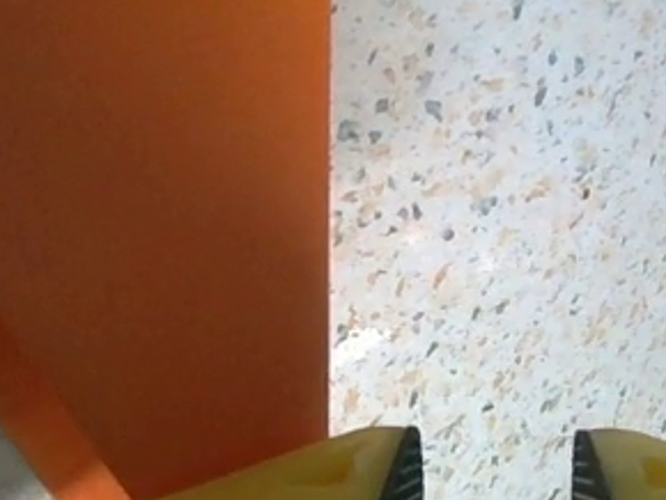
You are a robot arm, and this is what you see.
So how far away from us is the point at (148, 202) in this picture? Measure in m. Tell me briefly.
It's roughly 0.088m from the lens.
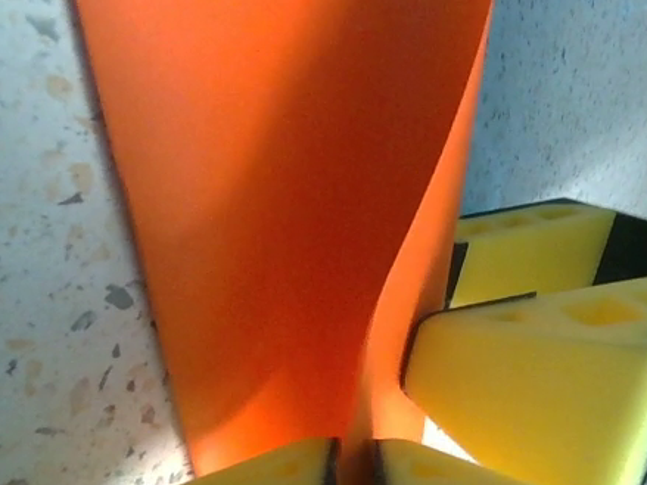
So how far away from us is the point at (136, 208) in this picture? Measure in m. Tell me briefly.
It's roughly 0.080m from the lens.
